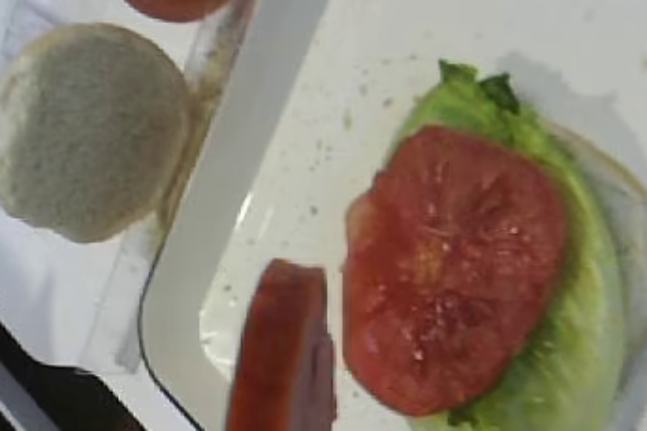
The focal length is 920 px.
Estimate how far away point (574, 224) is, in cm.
23.9
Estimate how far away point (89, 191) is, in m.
0.361
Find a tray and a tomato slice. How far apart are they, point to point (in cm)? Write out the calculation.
Tray: at (625, 10), depth ≈ 25.5 cm
Tomato slice: at (457, 234), depth ≈ 25.1 cm
Offset in the image plane ≈ 7.8 cm
Depth offset = 25.5 − 25.1 = 0.4 cm
Straight-line distance = √(offset in the image plane² + depth offset²) = √(7.8² + 0.4²) = 7.8 cm
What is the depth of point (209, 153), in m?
0.341
